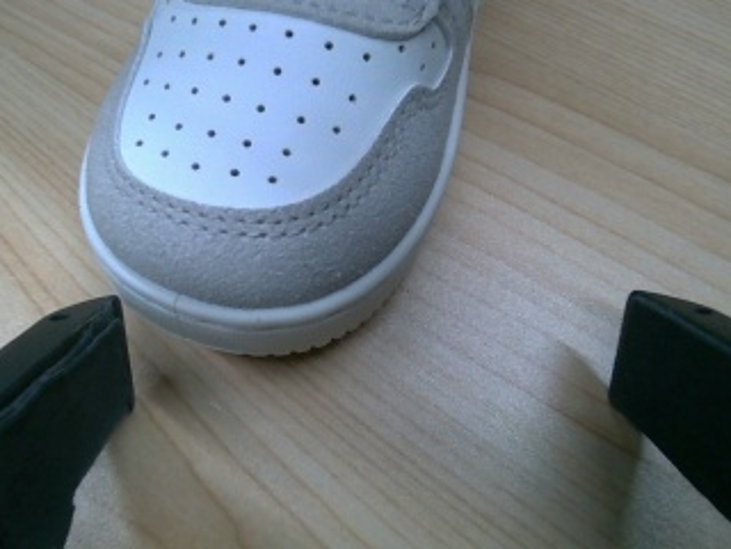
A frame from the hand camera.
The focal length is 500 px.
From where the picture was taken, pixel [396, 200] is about 9.0 cm away.
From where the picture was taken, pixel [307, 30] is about 8.7 cm away.
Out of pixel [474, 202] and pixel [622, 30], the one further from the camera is pixel [622, 30].
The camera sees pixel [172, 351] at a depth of 10.4 cm.
